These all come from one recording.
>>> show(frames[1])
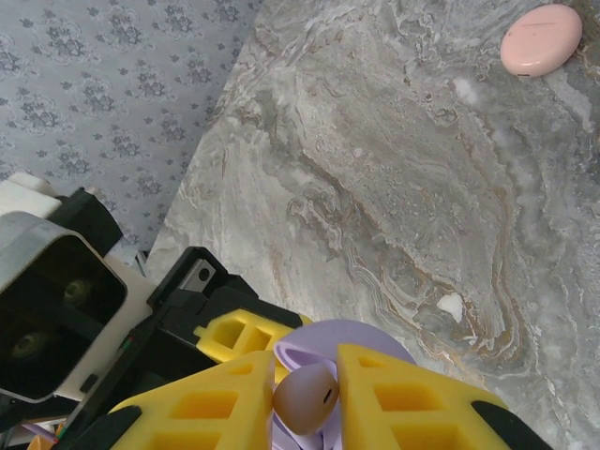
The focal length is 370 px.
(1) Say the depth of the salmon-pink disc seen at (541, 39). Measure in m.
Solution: Around 0.254m.
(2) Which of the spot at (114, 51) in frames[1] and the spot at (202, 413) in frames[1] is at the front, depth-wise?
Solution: The spot at (202, 413) in frames[1].
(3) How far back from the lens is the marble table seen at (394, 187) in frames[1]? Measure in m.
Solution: Around 0.338m.
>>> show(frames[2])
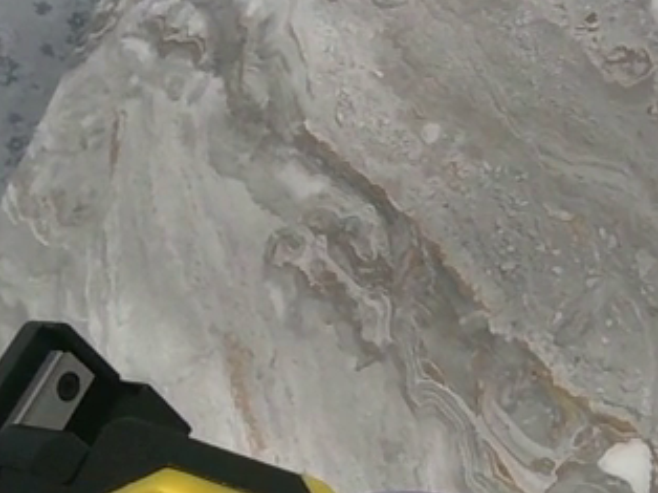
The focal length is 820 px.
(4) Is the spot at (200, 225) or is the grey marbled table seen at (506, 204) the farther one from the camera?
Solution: The spot at (200, 225).
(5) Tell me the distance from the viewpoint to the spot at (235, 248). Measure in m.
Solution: Around 0.460m.
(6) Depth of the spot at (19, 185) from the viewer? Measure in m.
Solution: Around 0.647m.
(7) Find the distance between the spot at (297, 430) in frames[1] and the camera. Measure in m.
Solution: Around 0.083m.
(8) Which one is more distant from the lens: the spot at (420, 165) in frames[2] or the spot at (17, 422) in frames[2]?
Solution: The spot at (420, 165) in frames[2].
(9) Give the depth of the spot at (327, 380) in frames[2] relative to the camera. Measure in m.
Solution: Around 0.389m.
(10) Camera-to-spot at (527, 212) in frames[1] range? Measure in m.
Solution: Around 0.254m.
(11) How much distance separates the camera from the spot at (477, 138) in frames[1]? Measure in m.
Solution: Around 0.291m.
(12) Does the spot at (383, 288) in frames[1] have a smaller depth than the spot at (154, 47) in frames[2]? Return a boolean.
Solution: True
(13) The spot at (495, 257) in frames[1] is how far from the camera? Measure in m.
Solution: Around 0.263m.
